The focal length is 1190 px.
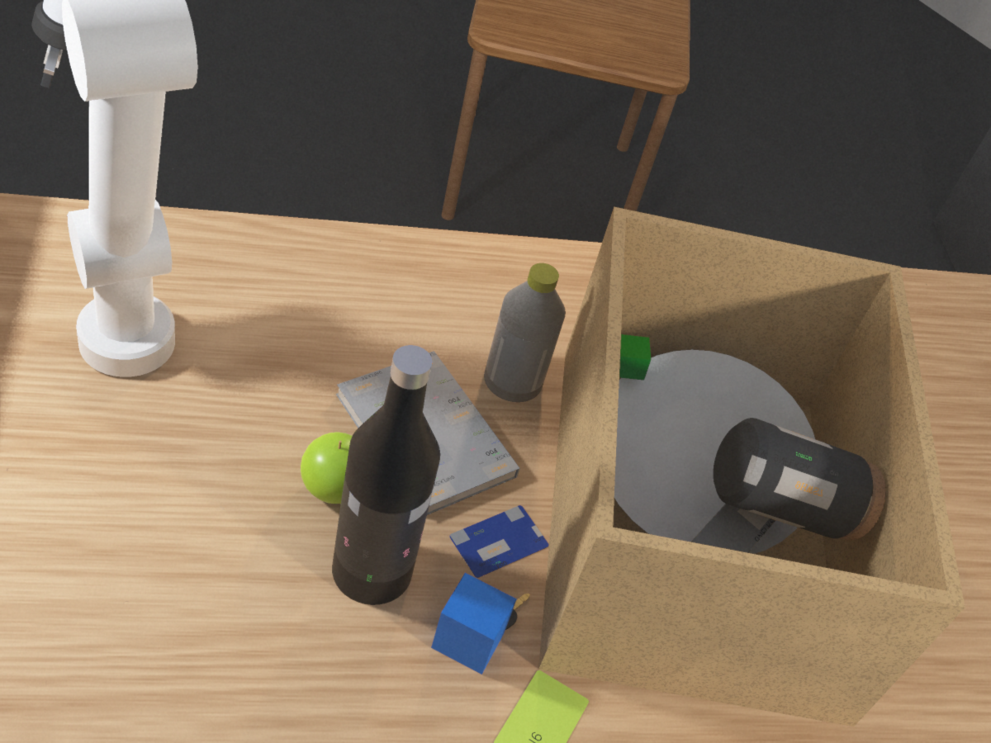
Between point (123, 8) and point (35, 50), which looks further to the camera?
point (35, 50)

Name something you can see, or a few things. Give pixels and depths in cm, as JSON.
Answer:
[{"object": "cube", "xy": [634, 357], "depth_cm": 120.4}, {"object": "bottle", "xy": [387, 488], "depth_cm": 96.0}]

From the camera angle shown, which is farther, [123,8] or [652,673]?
[652,673]

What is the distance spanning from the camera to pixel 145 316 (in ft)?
3.920

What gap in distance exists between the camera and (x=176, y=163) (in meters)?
2.573

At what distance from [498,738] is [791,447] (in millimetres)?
366

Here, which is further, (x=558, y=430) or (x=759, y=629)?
(x=558, y=430)

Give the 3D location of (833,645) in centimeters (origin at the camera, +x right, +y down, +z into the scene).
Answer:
(28.5, 23.1, 100.3)

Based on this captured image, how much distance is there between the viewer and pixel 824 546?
4.044 feet

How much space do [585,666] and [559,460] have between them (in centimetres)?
23.2

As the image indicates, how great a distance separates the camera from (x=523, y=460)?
1241 millimetres

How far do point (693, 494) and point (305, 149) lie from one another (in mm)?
1725

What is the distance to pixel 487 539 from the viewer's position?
1.167 meters

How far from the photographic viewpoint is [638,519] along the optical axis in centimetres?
116.0

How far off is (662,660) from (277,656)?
0.339 meters

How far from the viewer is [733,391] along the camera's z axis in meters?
1.253

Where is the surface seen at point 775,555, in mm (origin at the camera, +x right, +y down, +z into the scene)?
(286, 188, 1215)

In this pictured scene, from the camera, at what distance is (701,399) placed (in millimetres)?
1251
